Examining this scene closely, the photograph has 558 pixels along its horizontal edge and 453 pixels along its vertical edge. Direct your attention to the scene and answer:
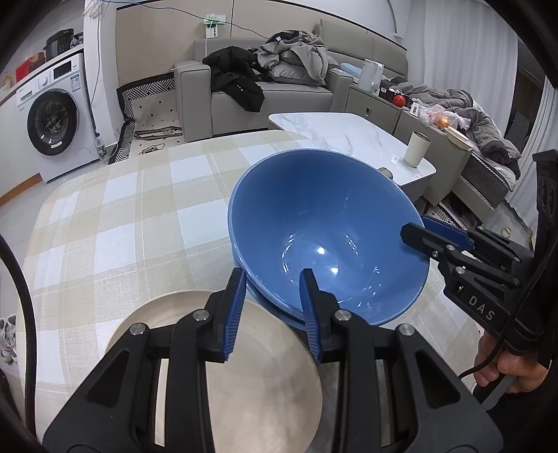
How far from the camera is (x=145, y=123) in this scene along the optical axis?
2167mm

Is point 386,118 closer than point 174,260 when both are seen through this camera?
No

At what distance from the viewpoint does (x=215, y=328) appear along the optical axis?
2.89 inches

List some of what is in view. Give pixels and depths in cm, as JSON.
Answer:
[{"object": "beige plate", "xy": [244, 366], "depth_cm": 20.2}, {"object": "checked tablecloth", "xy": [140, 209], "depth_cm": 38.5}]

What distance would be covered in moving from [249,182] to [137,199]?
350 millimetres

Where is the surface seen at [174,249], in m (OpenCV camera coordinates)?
(-0.167, 0.050, 0.333)

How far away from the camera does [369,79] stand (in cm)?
149.5

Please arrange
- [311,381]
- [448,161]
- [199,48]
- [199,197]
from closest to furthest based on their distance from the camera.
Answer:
[311,381], [199,197], [448,161], [199,48]

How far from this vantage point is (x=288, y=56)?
1802 millimetres

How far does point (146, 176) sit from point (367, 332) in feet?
1.828

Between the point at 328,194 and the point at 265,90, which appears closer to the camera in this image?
the point at 328,194

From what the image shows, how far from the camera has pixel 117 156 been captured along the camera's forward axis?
158.1cm

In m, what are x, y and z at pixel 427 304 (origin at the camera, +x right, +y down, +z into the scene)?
(0.302, 0.165, 0.307)

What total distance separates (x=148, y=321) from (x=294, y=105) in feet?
7.216

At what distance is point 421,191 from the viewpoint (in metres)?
1.123

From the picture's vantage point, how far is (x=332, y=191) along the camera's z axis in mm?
242

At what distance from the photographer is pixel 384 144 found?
45.07 inches

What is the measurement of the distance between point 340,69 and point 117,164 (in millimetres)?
2934
